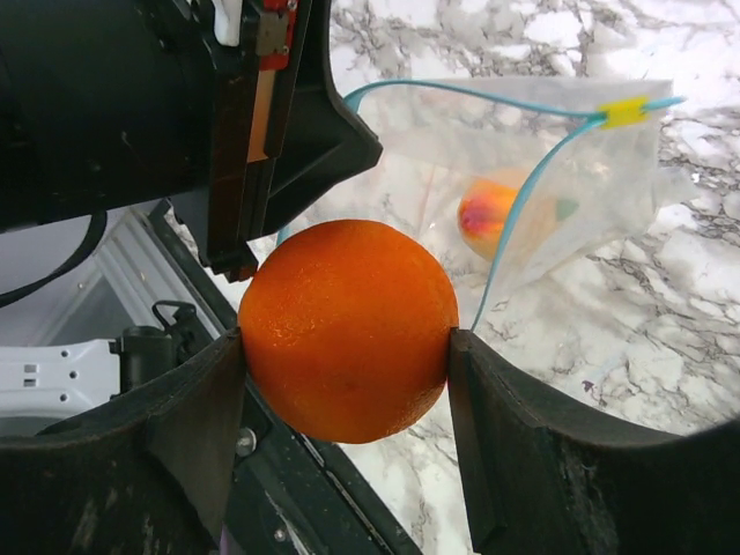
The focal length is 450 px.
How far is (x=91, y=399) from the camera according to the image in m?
0.366

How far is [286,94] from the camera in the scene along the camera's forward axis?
11.3 cm

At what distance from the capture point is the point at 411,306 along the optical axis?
132 millimetres

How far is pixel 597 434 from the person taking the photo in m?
0.064

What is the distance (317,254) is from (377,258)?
18 mm

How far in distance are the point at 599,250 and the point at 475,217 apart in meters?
0.133

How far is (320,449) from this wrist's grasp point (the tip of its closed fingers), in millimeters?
356

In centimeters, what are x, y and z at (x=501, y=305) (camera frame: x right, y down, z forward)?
(11.8, 2.3, 42.0)

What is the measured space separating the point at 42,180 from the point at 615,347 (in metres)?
0.399

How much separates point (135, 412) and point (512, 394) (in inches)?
2.77

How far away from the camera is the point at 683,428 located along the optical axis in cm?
34.7

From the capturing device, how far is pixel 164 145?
0.113 m

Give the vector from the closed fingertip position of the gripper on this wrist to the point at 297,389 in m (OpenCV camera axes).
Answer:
(-0.016, 0.012, -0.019)

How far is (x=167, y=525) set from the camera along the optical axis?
0.260ft

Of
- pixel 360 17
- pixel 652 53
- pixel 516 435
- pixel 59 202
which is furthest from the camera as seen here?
pixel 360 17

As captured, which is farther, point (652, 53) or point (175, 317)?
point (175, 317)

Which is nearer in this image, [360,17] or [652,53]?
[652,53]

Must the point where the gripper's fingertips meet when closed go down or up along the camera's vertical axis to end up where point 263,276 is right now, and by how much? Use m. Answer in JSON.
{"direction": "up", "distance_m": 0.021}

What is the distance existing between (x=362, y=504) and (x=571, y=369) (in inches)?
9.25

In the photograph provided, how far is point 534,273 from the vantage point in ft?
1.321

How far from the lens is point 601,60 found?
42.6 centimetres

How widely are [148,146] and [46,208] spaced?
0.028 meters

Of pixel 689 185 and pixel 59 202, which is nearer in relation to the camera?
pixel 59 202

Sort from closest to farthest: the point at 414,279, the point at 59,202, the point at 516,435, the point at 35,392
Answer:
the point at 516,435 → the point at 59,202 → the point at 414,279 → the point at 35,392

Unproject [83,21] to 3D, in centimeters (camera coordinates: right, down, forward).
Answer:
(-6.2, -5.6, 9.6)

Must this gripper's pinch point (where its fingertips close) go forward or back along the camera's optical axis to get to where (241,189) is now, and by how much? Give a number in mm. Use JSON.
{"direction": "back", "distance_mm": 21}

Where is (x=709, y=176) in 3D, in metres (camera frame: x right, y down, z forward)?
(0.280, -0.087, 0.374)
